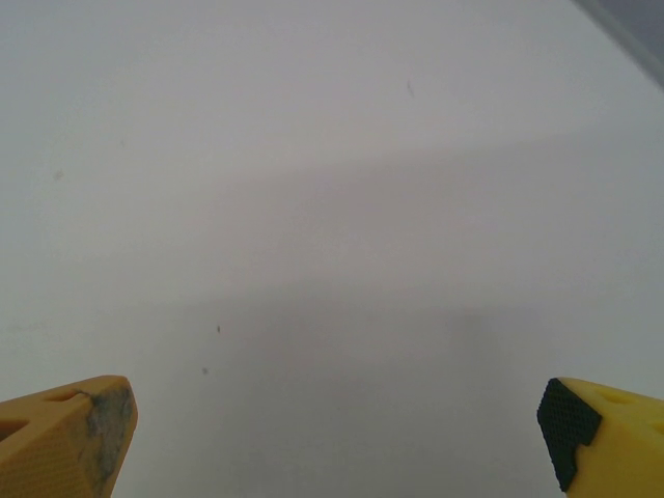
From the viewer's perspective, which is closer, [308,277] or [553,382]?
[553,382]

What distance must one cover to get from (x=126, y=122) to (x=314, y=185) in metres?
0.121

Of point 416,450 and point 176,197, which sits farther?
point 176,197

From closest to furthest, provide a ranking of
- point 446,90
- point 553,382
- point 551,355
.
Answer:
point 553,382
point 551,355
point 446,90

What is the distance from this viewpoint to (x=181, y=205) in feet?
0.659

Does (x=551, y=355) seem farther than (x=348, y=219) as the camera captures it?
No

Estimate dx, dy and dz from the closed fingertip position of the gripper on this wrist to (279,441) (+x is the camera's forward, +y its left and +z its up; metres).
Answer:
(0.049, 0.020, -0.033)

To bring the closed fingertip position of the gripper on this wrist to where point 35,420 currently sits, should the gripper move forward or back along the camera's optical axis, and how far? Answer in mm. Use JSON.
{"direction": "back", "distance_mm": 22}

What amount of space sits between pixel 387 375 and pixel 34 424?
0.373 ft

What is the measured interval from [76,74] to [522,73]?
290 mm

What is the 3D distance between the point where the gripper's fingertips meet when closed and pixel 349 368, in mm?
64

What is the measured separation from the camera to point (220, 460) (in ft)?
0.458

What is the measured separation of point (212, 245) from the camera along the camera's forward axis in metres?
0.188

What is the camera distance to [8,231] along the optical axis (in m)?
0.192

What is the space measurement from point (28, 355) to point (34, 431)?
0.117m

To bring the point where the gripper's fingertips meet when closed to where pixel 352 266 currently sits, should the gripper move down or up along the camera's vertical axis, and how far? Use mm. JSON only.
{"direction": "up", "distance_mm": 28}

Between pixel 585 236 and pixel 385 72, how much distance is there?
0.155 metres

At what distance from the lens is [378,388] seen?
0.501 feet

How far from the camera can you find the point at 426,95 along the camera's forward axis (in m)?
0.248

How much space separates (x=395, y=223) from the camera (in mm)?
195

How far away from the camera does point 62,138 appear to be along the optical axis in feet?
0.747

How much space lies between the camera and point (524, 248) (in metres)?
0.187

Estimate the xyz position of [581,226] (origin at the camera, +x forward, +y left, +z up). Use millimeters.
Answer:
(194, -119, 10)

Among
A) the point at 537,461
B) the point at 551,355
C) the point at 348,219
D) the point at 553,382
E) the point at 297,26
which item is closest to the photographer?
the point at 553,382

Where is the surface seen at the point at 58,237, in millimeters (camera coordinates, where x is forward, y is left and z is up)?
(191, 131, 5)

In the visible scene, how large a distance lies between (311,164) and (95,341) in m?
0.130

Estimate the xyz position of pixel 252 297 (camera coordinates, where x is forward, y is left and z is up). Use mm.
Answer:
(174, 35, -21)
